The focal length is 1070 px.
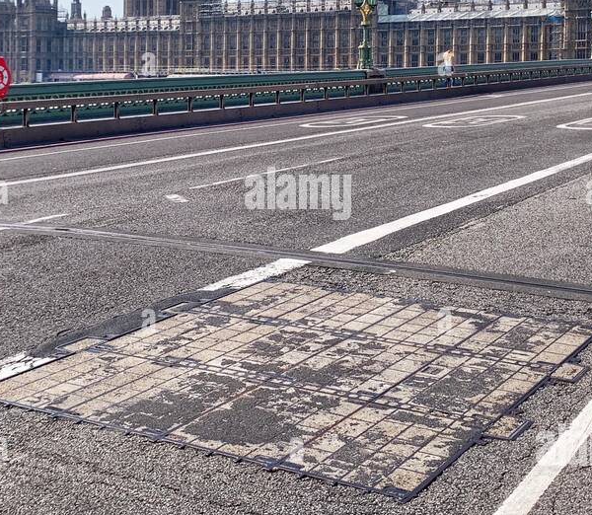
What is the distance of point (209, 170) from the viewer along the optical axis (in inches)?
724

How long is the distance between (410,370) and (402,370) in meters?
0.06

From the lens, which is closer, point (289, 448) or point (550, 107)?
point (289, 448)

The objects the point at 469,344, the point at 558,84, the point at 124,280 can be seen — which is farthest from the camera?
the point at 558,84

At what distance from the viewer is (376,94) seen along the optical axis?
4121 cm

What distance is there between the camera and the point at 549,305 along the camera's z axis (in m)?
8.75

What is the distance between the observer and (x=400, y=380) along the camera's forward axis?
6.81m

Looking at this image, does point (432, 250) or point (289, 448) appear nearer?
point (289, 448)

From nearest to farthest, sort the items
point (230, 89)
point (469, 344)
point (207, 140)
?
point (469, 344), point (207, 140), point (230, 89)

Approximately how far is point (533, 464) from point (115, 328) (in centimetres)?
368

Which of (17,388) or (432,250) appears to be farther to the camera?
(432,250)

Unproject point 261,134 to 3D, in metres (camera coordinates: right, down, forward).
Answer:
(-0.85, -3.07, 26.63)

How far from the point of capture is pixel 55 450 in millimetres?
5645

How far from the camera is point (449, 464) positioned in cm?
545

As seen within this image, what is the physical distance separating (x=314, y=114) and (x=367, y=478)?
98.1 feet

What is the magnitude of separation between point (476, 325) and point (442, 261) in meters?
2.33

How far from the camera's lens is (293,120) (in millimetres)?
32030

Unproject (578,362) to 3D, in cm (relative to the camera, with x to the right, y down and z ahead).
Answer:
(190, 71, 720)

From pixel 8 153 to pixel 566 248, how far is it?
14.7 metres

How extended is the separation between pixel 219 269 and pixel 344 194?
5198mm

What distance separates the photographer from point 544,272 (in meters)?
10.00

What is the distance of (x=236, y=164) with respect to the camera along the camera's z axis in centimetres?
1930

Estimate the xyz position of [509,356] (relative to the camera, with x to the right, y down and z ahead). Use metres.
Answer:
(1.47, 0.68, 7.35)
